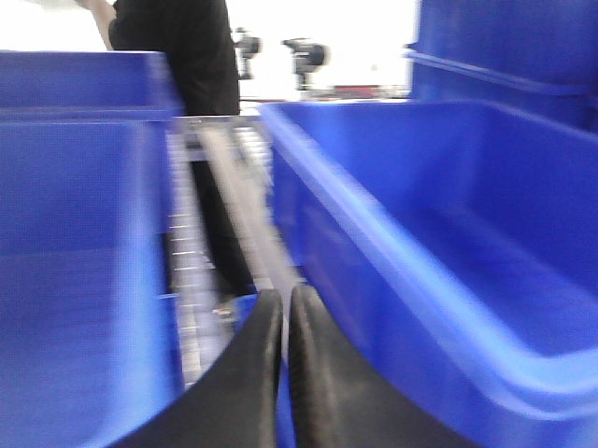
Operator: Is the point at column 451, row 85 at a shallower depth than the blue bins at column 448, row 233?
Robot: Nope
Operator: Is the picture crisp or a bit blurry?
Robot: A bit blurry.
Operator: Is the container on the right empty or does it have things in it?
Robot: The part of it that can be seen looks empty.
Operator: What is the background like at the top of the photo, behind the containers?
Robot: It is a bright, whitish background with some dark shapes in front of it.
Operator: So how far is the blue bins at column 448, row 233 from the point at column 426, row 335 in centimeters? Round it.
Robot: 43 cm
